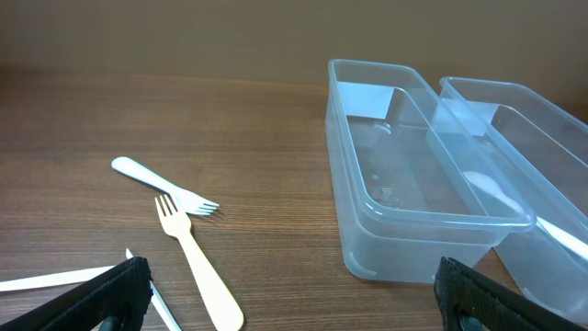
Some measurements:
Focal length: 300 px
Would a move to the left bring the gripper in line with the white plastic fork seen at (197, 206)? Yes.
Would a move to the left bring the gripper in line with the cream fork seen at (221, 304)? Yes.
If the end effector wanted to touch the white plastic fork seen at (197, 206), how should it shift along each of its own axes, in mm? It's 104mm to the left, 107mm down and 197mm forward.
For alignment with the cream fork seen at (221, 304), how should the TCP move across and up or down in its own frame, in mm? In the tool frame, pointing the fingers straight at the cream fork seen at (221, 304) calls for a shift of 58mm to the left and 134mm down.
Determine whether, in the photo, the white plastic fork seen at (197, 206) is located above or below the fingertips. In the photo, the white plastic fork seen at (197, 206) is above the fingertips.
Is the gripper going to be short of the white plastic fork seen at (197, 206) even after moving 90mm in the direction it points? Yes.
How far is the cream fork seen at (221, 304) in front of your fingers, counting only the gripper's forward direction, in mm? 95mm in the pointing direction.
